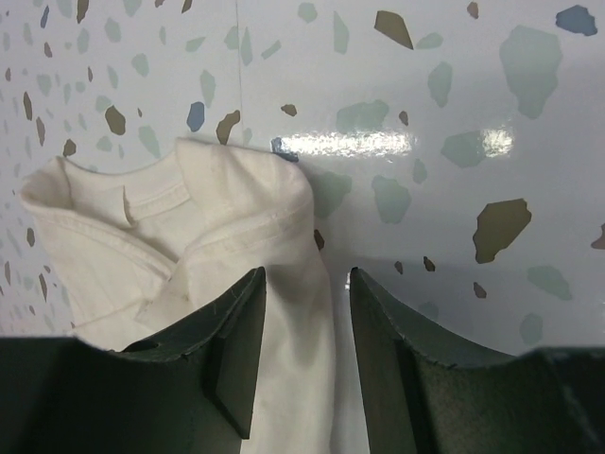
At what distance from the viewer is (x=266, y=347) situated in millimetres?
171

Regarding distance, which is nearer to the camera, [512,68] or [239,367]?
[239,367]

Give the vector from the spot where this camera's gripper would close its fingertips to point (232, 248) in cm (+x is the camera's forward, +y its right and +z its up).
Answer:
(1.2, -3.2, 1.1)

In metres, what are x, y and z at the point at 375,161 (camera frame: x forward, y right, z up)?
(0.143, 0.025, 0.028)

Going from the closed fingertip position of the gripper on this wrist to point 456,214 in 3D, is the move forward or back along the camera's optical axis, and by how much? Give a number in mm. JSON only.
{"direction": "back", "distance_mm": 18}

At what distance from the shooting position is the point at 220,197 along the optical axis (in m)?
0.18

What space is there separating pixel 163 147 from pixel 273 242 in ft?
0.34

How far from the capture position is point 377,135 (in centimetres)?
14.1

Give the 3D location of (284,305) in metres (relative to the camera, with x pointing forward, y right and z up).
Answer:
(0.157, -0.011, -0.031)

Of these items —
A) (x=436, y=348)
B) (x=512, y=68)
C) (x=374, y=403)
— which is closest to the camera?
(x=436, y=348)

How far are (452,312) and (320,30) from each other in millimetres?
119

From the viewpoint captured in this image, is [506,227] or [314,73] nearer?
[506,227]

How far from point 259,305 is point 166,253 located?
0.11 metres

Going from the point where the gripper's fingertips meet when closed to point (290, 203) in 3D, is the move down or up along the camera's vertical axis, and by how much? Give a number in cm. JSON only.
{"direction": "up", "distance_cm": 2.9}

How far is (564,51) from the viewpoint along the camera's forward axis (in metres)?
0.11

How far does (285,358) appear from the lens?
0.17 m

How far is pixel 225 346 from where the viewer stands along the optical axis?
7.8 cm

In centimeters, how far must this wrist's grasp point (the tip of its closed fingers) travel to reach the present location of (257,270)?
2.1

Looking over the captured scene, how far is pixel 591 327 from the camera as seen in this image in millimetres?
116

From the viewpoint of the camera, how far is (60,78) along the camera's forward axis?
0.25 metres

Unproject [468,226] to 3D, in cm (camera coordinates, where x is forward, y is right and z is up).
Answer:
(13.0, 5.6, 0.2)

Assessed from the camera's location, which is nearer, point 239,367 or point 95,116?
point 239,367

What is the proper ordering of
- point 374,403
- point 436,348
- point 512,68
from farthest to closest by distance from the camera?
point 512,68 → point 374,403 → point 436,348

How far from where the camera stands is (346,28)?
13.9 cm

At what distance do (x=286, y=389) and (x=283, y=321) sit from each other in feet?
0.12

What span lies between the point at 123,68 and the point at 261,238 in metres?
0.14

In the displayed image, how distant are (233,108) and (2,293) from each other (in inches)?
14.73
